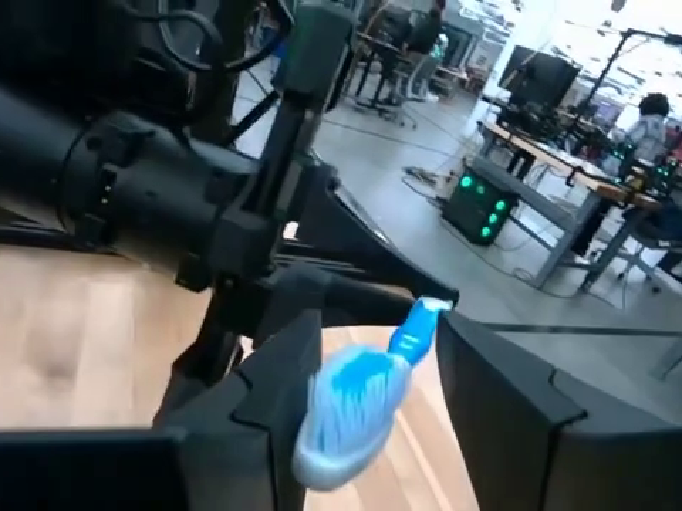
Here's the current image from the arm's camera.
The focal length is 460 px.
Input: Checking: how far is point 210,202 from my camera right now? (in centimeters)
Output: ~17.3 centimeters
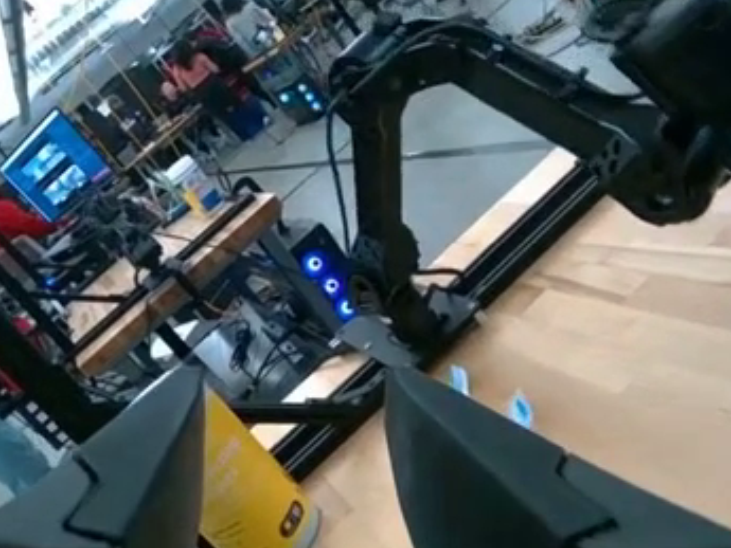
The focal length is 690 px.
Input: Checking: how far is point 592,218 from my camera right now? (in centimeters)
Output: ~89.8 centimeters
